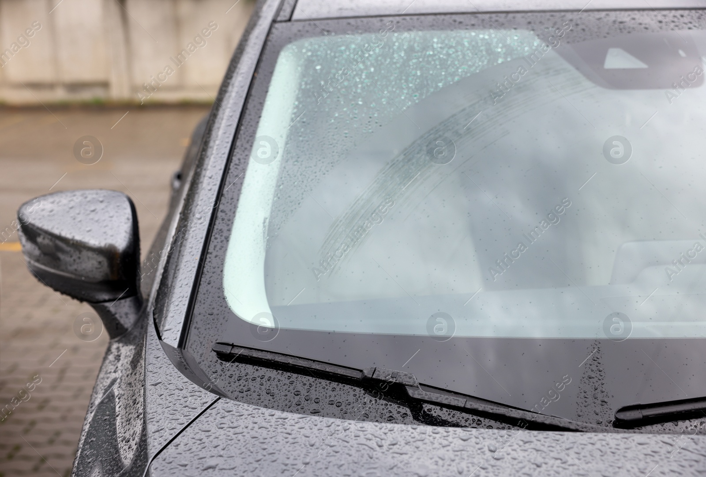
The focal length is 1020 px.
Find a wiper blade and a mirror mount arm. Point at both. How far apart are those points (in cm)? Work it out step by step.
Wiper blade: pixel (400, 387), depth ≈ 144.7 cm
Mirror mount arm: pixel (118, 314), depth ≈ 174.3 cm
Gap in the image plane ≈ 47.5 cm
Depth gap = 174.3 - 144.7 = 29.6 cm
Total distance = √(gap in the image plane² + depth gap²) = √(47.5² + 29.6²) = 56.0 cm
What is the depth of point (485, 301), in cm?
157.0
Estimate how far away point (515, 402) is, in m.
1.441
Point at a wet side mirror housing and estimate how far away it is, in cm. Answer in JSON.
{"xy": [87, 251], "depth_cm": 166.3}
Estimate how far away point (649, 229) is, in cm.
164.6
